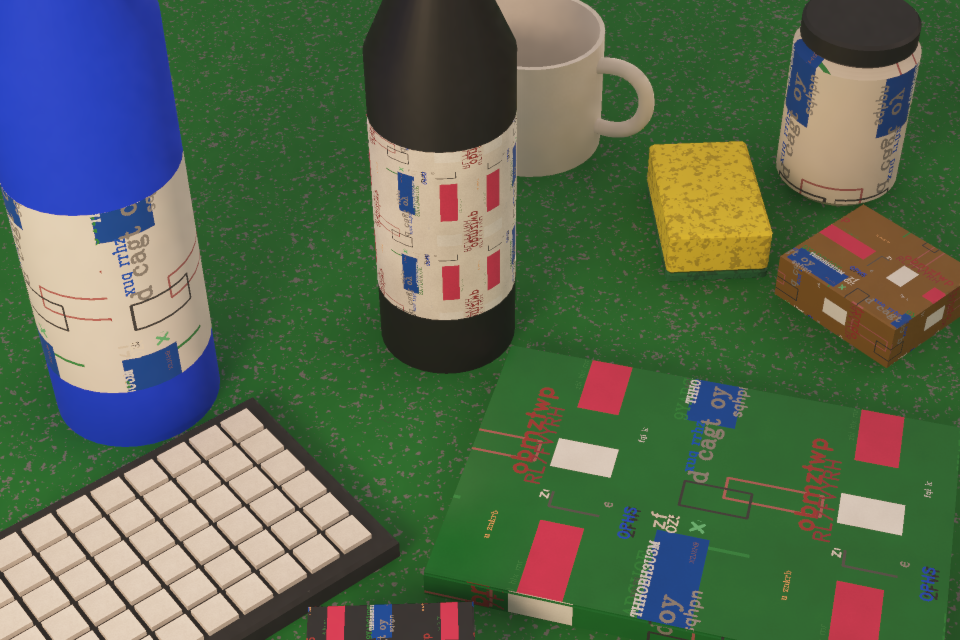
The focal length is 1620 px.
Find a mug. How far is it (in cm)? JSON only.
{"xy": [565, 89], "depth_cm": 98.3}
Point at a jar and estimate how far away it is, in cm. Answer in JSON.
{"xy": [848, 99], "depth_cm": 93.9}
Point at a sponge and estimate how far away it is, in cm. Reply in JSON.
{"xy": [708, 211], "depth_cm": 93.9}
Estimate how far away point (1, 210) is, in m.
1.001
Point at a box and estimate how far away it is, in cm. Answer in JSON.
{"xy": [872, 284], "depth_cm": 89.7}
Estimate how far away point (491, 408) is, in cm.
84.8
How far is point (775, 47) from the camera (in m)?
1.130
